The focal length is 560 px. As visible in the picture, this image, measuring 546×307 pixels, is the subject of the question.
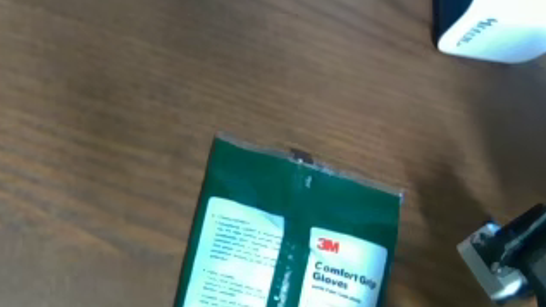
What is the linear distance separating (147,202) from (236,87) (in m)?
0.10

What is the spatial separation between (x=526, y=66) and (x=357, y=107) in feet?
0.52

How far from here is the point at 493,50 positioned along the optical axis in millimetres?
459

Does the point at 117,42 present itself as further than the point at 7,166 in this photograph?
Yes

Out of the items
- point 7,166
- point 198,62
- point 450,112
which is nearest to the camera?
point 7,166

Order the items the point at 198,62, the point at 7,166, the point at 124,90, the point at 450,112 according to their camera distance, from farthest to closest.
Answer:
1. the point at 450,112
2. the point at 198,62
3. the point at 124,90
4. the point at 7,166

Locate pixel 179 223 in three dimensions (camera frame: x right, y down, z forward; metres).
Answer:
(-0.061, 0.045, 0.356)

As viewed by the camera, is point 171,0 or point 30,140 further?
point 171,0

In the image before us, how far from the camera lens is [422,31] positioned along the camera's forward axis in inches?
18.17

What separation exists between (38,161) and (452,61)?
1.046 ft

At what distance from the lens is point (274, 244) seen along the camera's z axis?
0.36 meters

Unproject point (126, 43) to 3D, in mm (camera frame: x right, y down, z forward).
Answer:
(-98, -73, 372)

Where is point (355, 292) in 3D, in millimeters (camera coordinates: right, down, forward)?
(54, 92, 375)

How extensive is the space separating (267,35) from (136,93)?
0.11m

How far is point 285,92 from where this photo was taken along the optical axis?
0.41 m

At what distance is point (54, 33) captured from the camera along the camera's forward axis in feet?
1.17

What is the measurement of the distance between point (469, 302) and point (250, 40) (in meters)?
0.25

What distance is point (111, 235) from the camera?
1.108 ft

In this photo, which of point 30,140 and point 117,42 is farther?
point 117,42

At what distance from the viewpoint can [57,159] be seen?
0.34 meters

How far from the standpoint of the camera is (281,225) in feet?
1.22

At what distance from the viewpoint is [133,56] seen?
37.2 centimetres
